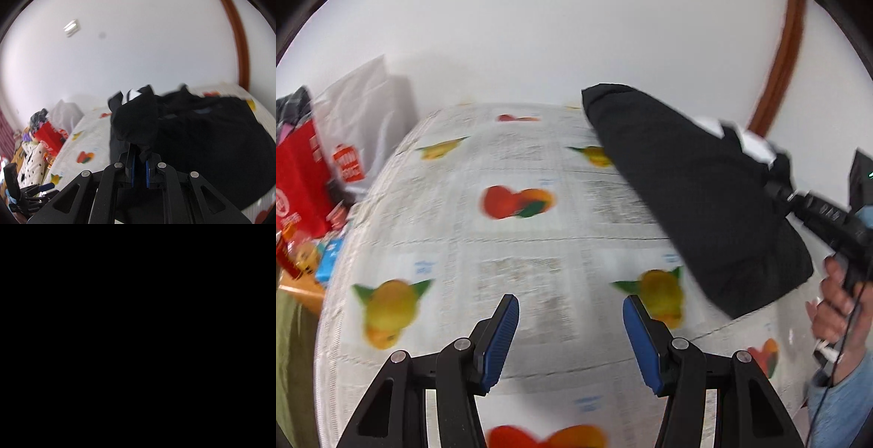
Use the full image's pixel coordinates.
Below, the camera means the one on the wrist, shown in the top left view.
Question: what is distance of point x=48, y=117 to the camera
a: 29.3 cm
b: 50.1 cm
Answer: b

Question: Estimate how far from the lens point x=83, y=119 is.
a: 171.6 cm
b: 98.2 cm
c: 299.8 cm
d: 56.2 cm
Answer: d

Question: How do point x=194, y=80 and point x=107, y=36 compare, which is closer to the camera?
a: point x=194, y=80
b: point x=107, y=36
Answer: b

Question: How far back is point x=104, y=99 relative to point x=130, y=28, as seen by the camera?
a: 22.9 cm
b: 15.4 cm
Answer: a

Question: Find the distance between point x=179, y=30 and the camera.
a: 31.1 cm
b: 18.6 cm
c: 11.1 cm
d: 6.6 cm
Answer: a

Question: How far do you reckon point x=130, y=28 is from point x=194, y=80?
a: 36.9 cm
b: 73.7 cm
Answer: a

